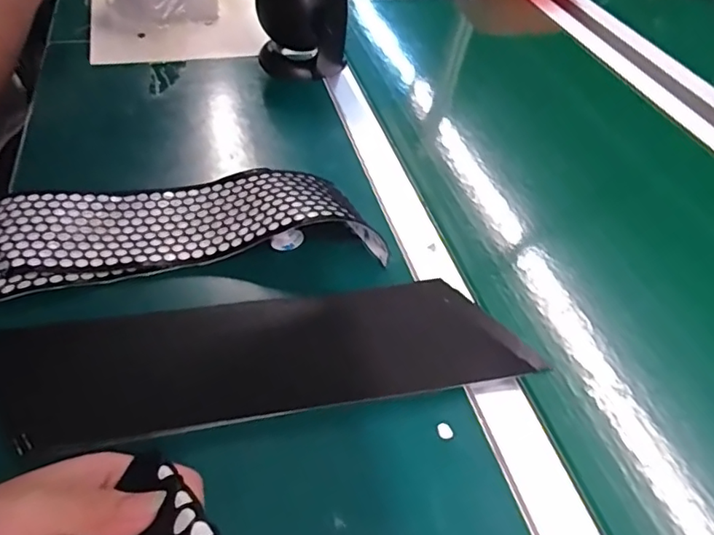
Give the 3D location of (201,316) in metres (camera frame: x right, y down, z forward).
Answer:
(-0.124, 0.039, 0.440)

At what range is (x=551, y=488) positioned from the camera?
427mm

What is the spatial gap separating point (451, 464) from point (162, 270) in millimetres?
273

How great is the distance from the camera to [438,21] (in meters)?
1.029

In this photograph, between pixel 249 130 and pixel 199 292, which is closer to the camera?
pixel 199 292

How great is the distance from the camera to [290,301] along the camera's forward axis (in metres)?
0.456

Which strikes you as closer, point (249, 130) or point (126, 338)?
point (126, 338)

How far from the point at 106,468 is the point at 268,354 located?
0.739ft

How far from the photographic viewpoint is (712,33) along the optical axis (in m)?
1.230

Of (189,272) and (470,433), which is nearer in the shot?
(470,433)

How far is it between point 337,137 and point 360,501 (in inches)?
15.71

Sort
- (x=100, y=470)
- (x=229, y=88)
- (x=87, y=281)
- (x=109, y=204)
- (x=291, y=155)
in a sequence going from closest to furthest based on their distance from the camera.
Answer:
(x=100, y=470) → (x=87, y=281) → (x=109, y=204) → (x=291, y=155) → (x=229, y=88)

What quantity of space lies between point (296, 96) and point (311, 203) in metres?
0.249

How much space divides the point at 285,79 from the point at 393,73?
0.155 m

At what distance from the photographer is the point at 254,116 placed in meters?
0.636

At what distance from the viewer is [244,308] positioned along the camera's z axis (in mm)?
447

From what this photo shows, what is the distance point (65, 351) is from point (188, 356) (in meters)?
0.090

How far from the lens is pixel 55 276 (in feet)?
1.445

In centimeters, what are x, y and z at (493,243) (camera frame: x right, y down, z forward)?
(13.1, -2.4, 54.7)

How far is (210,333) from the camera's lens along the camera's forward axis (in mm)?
448

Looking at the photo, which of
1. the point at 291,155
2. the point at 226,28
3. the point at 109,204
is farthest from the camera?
the point at 226,28

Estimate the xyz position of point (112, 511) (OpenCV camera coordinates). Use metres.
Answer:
(-0.095, 0.094, 0.217)

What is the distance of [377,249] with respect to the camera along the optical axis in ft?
1.660
